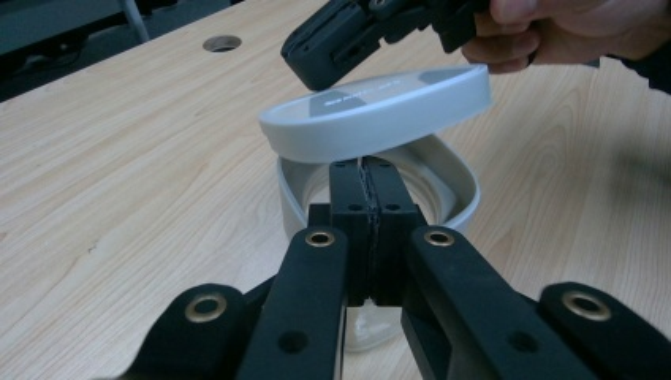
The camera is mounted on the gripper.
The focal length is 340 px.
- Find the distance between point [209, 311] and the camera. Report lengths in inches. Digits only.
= 2.4
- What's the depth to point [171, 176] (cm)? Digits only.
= 28.2
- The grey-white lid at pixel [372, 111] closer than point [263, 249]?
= Yes.
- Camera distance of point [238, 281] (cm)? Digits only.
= 22.1
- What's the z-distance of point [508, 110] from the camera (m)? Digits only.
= 0.351
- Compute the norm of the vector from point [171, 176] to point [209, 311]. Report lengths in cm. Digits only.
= 25.1
